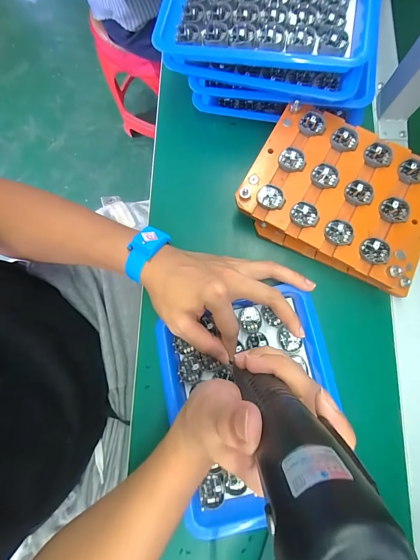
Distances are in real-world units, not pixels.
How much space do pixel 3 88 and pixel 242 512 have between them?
1.84 metres

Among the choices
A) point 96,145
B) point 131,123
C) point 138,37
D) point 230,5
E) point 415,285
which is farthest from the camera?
point 96,145

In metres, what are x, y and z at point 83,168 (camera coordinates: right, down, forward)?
(-0.542, -0.491, 1.178)

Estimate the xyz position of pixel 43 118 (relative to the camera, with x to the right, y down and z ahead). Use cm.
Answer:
(-79.3, -78.8, 129.1)

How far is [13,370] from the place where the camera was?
0.982 feet

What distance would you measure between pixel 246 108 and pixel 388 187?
0.652 feet

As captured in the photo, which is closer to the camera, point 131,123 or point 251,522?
point 251,522

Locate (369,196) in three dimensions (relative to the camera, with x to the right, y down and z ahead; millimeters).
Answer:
(168, -90, 274)

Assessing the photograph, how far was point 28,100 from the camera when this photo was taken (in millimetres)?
1292

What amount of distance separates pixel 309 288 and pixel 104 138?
1252 millimetres

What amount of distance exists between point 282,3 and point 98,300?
1.435ft

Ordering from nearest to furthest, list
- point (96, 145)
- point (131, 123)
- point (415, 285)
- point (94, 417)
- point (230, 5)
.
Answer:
point (230, 5)
point (415, 285)
point (94, 417)
point (131, 123)
point (96, 145)

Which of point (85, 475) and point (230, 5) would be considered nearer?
point (230, 5)

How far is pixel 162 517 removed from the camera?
0.25 m

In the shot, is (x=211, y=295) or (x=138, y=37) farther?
(x=138, y=37)

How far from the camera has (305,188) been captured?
0.28 m

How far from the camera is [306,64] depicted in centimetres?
23.2

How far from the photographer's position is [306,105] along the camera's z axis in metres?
0.28

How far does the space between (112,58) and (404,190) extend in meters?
0.94

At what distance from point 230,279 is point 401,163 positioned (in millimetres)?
222

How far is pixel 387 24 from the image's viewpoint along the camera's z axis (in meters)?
0.36

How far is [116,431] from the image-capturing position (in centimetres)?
44.5

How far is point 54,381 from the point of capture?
347mm
